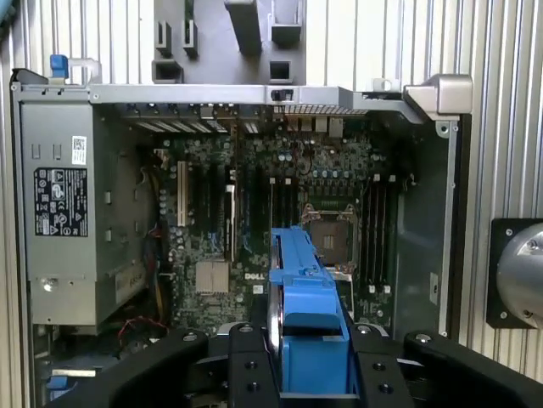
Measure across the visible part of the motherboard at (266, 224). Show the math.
Actual span: about 31.2 cm
Edge pixels: (162, 229), (395, 220)
Span in the image = sqrt((395 - 162)^2 + (229 - 220)^2) = 233 px
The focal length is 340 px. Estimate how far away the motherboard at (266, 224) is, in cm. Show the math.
Depth = focal length * actual span / span in the image = 340 * 31.2 / 233 = 45.5 cm
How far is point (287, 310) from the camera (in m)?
0.113
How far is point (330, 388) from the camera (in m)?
0.108
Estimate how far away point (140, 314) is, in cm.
39.6
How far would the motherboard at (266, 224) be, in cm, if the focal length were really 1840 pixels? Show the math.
Depth = focal length * actual span / span in the image = 1840 * 31.2 / 233 = 246.4 cm
